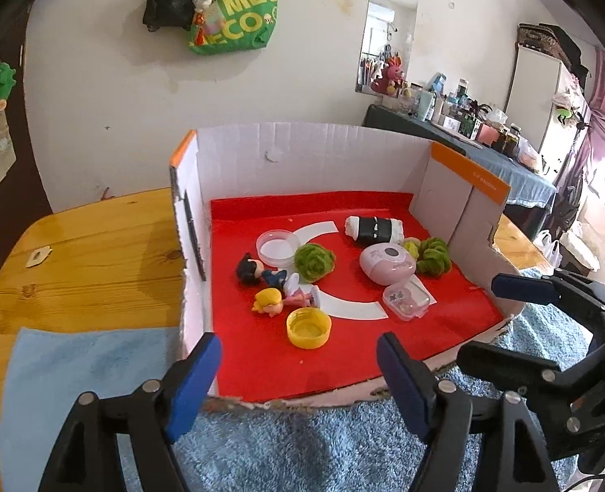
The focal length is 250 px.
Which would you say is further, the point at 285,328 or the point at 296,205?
the point at 296,205

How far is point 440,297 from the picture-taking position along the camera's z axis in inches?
8.41

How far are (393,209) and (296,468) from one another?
31.5 centimetres

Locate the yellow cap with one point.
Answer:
[308, 328]

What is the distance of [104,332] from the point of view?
15.2 cm

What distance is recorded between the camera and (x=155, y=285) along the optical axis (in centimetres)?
20.7

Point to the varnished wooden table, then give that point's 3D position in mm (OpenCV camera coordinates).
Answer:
(93, 255), at (-254, 5, 228)

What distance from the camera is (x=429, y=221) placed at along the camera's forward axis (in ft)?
0.990

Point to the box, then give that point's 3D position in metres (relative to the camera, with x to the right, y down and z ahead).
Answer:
(310, 157), at (0.009, -0.097, 0.264)

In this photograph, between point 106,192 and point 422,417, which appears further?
point 106,192

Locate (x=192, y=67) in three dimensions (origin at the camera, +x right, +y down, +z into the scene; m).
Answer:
(-0.475, -0.812, 0.833)

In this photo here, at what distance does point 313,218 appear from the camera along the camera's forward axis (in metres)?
0.296

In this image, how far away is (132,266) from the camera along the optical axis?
222 millimetres

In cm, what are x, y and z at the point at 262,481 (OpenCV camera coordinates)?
(-2.2, 13.4, 9.5)

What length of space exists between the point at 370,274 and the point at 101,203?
0.422m

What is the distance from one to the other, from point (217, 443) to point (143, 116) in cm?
127.0

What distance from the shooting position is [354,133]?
260 millimetres

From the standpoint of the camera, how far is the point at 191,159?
185 mm

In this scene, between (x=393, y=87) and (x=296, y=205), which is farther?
(x=393, y=87)

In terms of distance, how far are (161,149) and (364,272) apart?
1.193 meters
